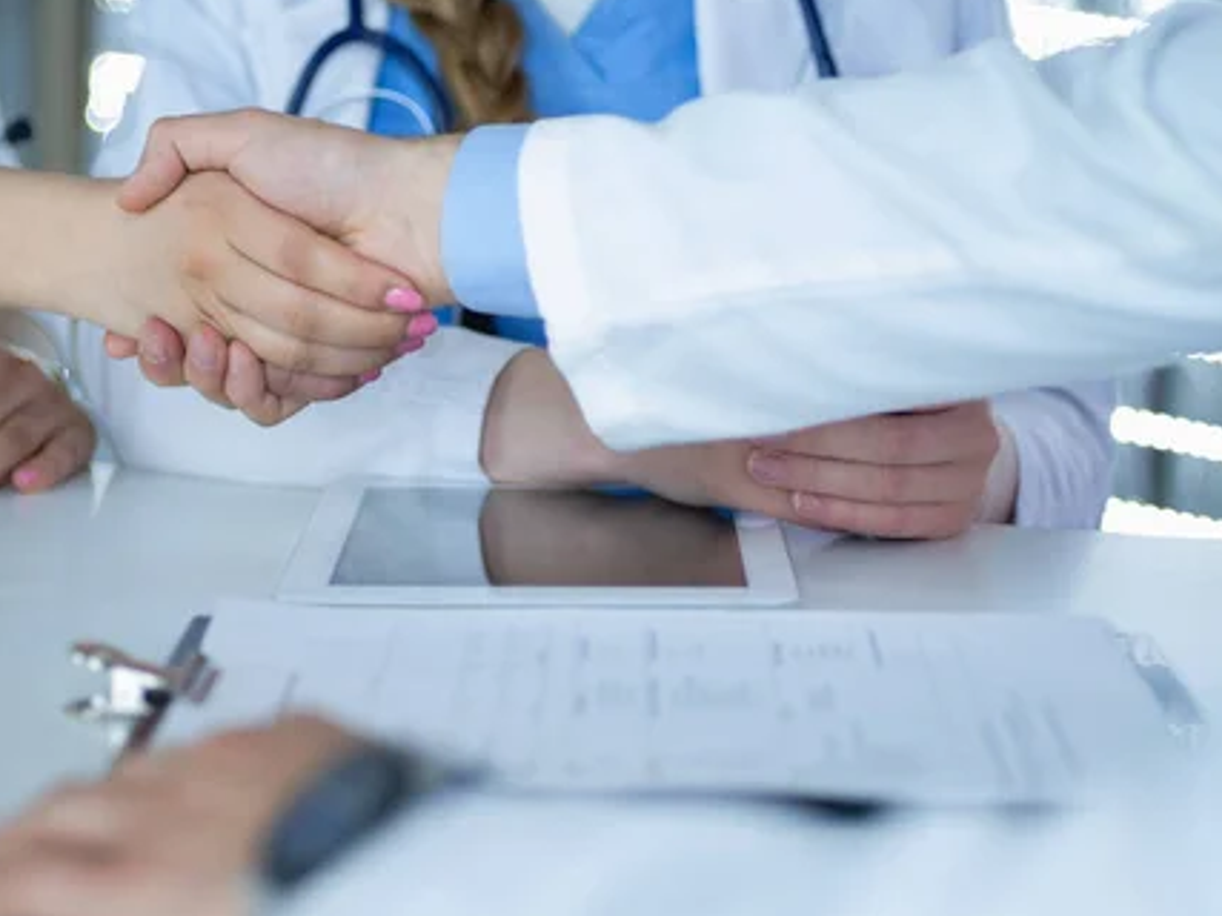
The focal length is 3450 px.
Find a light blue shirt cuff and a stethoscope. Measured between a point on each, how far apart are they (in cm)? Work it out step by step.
Light blue shirt cuff: at (487, 224), depth ≈ 122.6 cm
Stethoscope: at (430, 75), depth ≈ 151.9 cm
Offset in the image plane ≈ 7.8 cm
Depth offset = 151.9 - 122.6 = 29.3 cm
Distance = √(offset in the image plane² + depth offset²) = √(7.8² + 29.3²) = 30.3 cm
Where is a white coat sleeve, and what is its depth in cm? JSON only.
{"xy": [1045, 410], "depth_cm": 144.4}
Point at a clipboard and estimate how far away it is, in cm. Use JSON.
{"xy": [859, 662], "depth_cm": 108.6}
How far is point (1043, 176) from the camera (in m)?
1.10
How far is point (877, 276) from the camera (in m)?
1.11
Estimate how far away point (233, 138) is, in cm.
134.4
